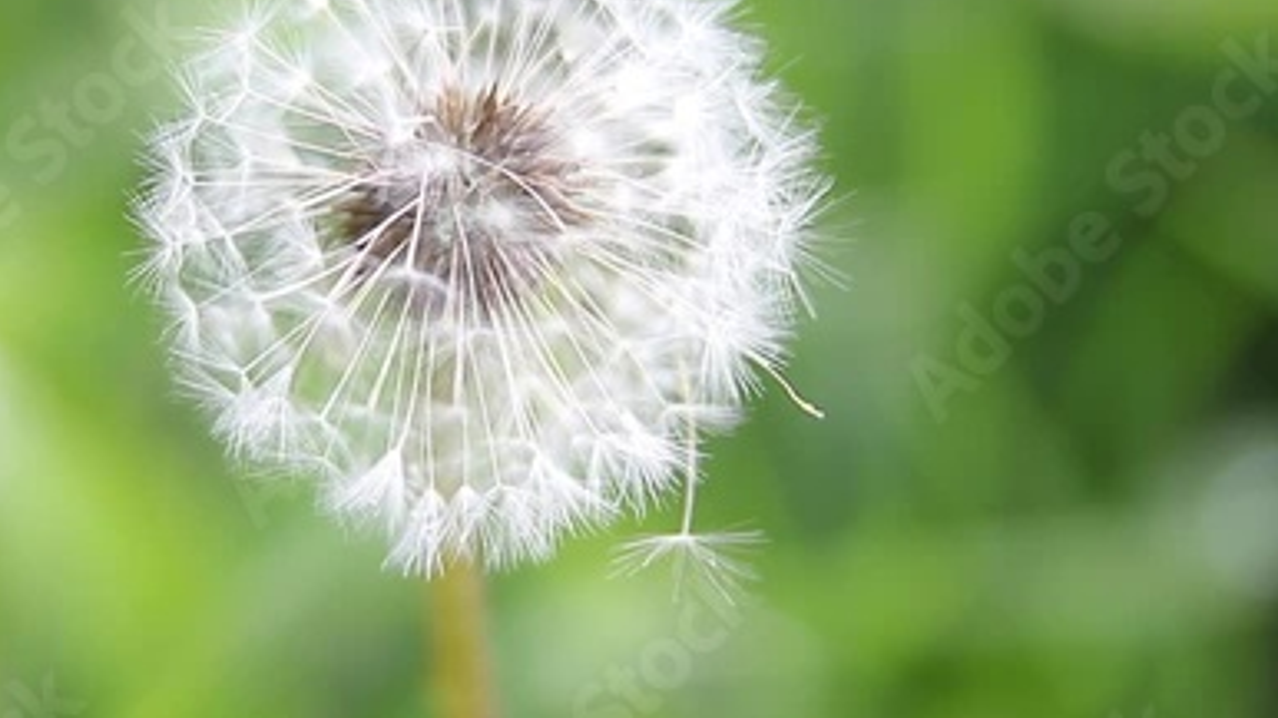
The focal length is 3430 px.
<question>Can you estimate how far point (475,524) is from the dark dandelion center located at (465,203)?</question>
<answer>0.020 m</answer>
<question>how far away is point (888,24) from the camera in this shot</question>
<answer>0.284 m</answer>
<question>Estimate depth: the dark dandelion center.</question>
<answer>0.214 m</answer>
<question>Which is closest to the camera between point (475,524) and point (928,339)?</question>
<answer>point (475,524)</answer>
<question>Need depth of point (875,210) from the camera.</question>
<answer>0.281 m</answer>
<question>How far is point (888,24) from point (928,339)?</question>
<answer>0.027 m</answer>
